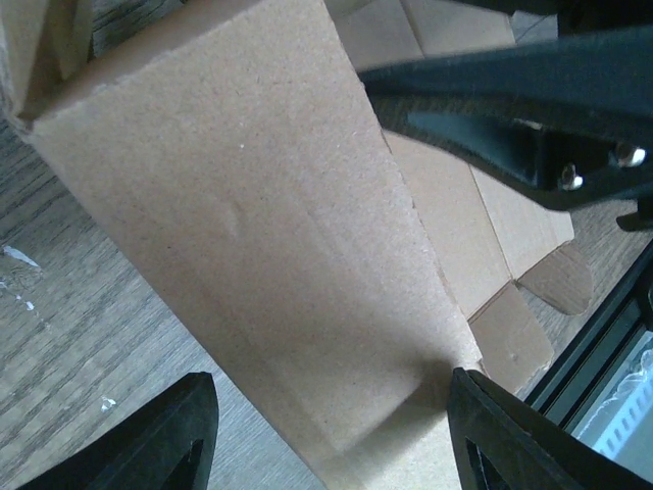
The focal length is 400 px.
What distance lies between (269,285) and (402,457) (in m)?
0.056

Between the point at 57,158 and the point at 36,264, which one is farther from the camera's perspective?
the point at 36,264

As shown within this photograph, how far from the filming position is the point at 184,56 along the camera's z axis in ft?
0.197

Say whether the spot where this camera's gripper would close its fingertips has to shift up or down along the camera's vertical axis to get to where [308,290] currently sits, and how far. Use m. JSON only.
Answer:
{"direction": "up", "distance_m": 0.027}

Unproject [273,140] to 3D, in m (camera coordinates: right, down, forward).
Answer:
(-0.010, -0.018, 0.068)

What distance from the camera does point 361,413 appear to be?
0.086 metres

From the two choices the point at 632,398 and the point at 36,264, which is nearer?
the point at 36,264

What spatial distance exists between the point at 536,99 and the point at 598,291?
0.266 metres

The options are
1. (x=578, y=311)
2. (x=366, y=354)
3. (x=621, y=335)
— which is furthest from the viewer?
(x=621, y=335)

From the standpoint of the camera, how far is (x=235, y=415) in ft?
0.586

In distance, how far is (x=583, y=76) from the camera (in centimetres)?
7.5

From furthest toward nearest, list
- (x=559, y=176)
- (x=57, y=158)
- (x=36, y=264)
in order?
(x=36, y=264) → (x=559, y=176) → (x=57, y=158)

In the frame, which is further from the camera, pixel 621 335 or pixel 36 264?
pixel 621 335

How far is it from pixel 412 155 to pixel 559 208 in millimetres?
90

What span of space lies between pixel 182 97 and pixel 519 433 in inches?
2.92

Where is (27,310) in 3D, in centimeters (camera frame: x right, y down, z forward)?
(-10.6, 2.2, 13.8)

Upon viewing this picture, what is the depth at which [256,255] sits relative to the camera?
72 millimetres

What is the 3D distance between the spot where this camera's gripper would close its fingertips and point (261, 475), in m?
0.124

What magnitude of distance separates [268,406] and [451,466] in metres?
0.054

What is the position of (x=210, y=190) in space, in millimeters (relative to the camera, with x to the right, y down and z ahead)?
(-20, -10, 67)

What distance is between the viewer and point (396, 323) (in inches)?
3.35

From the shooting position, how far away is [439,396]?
3.71 inches

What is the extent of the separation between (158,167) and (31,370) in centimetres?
12.5

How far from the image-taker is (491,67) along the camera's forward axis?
82mm

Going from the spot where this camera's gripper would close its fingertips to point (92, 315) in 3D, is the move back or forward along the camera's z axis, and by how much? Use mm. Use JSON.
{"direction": "forward", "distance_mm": 52}

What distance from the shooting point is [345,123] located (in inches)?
2.81

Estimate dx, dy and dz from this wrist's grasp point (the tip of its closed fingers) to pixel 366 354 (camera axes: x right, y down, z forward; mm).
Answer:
(7, -12, -11)
